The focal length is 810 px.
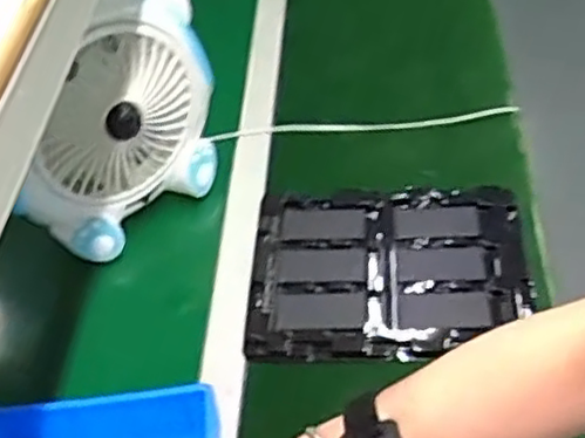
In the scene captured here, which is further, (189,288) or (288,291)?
(189,288)

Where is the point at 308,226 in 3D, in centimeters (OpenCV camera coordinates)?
(1.9, 0.9, 91.4)

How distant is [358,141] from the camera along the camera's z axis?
1058mm

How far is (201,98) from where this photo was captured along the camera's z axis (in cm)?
92.6

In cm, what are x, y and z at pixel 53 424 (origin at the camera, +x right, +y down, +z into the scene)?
(-20.1, 17.3, 68.6)

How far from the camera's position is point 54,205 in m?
0.846

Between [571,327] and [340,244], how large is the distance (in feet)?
1.543

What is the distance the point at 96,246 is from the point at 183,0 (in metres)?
0.285

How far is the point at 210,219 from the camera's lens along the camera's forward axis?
101.0cm

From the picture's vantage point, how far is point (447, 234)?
0.879 meters

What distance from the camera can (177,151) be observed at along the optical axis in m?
0.925

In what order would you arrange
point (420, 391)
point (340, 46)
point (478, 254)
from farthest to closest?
1. point (340, 46)
2. point (478, 254)
3. point (420, 391)

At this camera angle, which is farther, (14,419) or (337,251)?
(337,251)

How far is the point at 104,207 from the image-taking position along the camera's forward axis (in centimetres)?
87.1

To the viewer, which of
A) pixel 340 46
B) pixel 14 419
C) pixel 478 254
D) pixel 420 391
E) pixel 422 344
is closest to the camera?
pixel 420 391

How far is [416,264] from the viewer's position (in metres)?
0.847

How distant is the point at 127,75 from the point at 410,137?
0.387 meters

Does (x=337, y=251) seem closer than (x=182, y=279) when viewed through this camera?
Yes

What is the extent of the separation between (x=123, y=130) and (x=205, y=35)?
1320 millimetres

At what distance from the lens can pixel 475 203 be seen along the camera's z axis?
905 millimetres

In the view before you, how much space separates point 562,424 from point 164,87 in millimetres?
589

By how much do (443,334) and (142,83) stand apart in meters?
0.401

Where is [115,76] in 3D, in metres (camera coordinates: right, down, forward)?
(-0.180, -0.145, 0.827)
